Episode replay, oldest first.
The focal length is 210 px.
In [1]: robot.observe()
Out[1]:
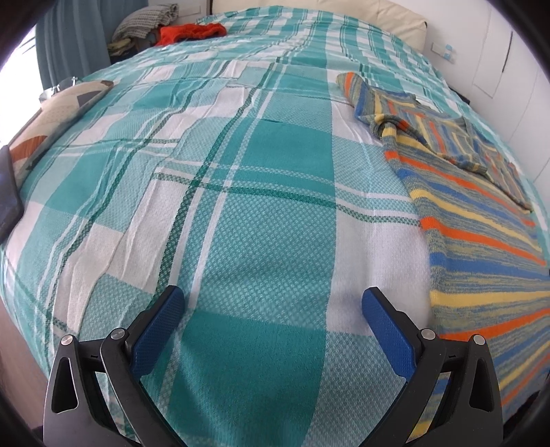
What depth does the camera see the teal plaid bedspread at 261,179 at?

~140 mm

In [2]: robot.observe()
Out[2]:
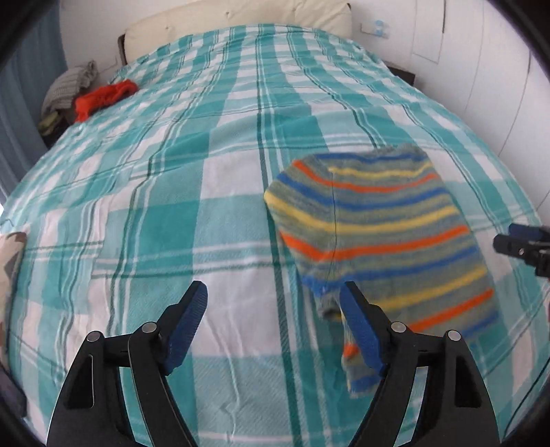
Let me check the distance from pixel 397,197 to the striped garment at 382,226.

~51 mm

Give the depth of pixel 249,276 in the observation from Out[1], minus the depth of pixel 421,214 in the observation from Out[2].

-82 mm

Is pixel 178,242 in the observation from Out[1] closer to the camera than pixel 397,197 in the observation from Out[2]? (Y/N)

Y

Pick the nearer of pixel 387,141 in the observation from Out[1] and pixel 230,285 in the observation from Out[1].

pixel 230,285 in the observation from Out[1]

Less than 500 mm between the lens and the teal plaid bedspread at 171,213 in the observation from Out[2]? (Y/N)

Y

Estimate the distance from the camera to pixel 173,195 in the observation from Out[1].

~128 mm

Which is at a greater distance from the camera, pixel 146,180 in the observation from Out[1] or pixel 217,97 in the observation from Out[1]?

pixel 217,97 in the observation from Out[1]

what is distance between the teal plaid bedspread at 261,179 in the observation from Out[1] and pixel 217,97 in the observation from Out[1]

~154 mm

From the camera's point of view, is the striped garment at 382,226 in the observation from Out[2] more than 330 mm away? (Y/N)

N

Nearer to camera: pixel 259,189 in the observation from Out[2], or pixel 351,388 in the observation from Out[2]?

pixel 351,388 in the observation from Out[2]

